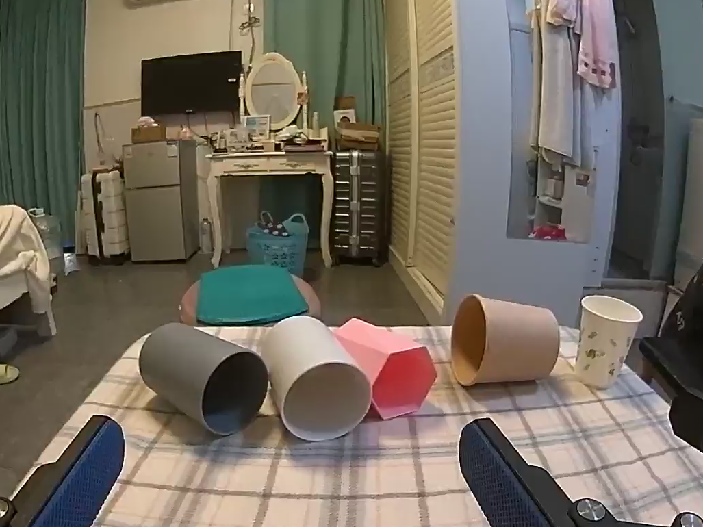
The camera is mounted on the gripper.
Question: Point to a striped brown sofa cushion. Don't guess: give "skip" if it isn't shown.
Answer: skip

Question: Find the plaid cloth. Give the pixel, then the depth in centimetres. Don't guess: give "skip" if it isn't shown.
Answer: 339,517, 24.1 centimetres

